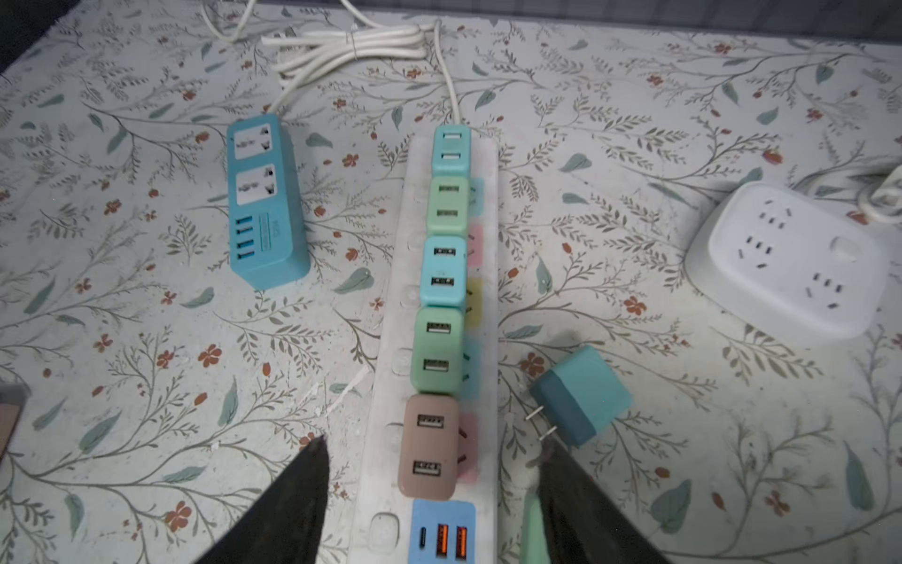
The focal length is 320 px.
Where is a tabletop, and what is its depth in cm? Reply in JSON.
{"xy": [146, 342], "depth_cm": 25.2}
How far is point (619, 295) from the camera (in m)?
0.244
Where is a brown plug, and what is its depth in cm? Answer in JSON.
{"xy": [432, 471], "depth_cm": 14.0}
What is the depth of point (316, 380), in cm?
23.3
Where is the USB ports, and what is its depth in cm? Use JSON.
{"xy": [442, 537], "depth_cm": 16.6}
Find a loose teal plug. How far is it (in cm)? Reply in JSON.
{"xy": [583, 395], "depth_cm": 19.2}
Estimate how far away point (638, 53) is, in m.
0.353
